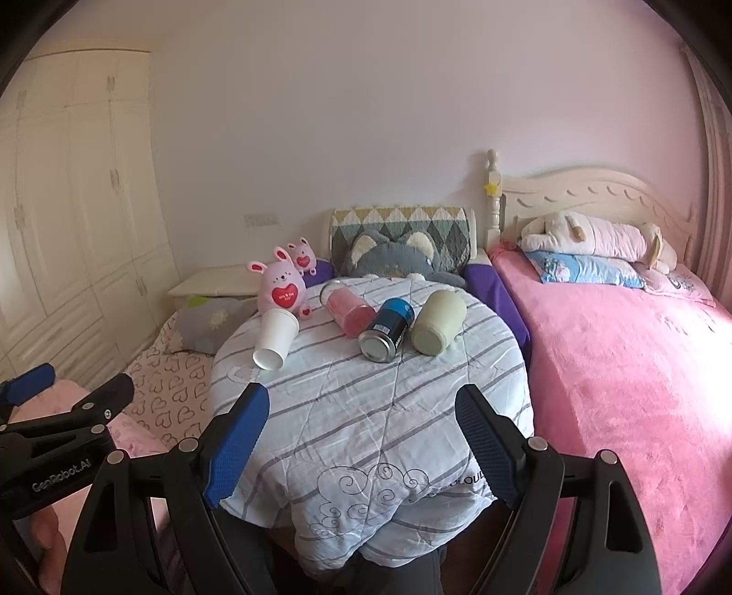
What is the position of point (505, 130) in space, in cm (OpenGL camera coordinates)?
(72.6, 92.2, -105.8)

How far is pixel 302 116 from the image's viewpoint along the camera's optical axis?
4.096 feet

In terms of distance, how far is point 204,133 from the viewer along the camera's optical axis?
1371mm

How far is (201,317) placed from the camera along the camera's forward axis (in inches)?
50.41

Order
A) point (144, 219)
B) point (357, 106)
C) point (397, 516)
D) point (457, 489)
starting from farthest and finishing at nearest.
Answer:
1. point (144, 219)
2. point (357, 106)
3. point (397, 516)
4. point (457, 489)

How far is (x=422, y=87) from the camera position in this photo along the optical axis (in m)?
1.05

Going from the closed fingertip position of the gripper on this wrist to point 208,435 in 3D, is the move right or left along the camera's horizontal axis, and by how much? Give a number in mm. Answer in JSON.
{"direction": "left", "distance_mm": 51}

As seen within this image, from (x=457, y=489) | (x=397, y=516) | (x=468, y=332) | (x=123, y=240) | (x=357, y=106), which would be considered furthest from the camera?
(x=123, y=240)

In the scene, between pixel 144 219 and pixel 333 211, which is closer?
pixel 333 211

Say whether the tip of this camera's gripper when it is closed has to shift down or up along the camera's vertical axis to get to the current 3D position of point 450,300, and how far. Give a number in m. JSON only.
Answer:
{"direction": "up", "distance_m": 0.060}

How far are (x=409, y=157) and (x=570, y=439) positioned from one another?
53.59 inches

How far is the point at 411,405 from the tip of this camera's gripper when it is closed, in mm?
255

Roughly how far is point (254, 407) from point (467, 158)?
4.855ft

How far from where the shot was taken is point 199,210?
166.7 cm

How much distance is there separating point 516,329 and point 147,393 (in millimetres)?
1511

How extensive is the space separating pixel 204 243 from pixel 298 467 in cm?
196.3

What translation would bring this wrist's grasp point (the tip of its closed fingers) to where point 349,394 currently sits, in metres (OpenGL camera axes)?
(-0.017, -0.079, -0.266)

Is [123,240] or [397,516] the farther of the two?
[123,240]

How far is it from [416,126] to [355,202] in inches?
21.11

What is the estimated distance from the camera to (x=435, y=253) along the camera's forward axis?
119.7 cm

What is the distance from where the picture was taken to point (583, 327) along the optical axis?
68.5 cm

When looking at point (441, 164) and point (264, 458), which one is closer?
point (264, 458)

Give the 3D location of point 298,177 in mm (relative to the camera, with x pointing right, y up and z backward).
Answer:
(-348, 770, -1438)

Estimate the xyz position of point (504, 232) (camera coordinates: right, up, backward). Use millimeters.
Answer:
(749, 423, -1295)

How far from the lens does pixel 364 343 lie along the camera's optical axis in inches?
17.55

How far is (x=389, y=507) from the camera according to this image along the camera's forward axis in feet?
0.94

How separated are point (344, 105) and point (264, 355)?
1375 mm
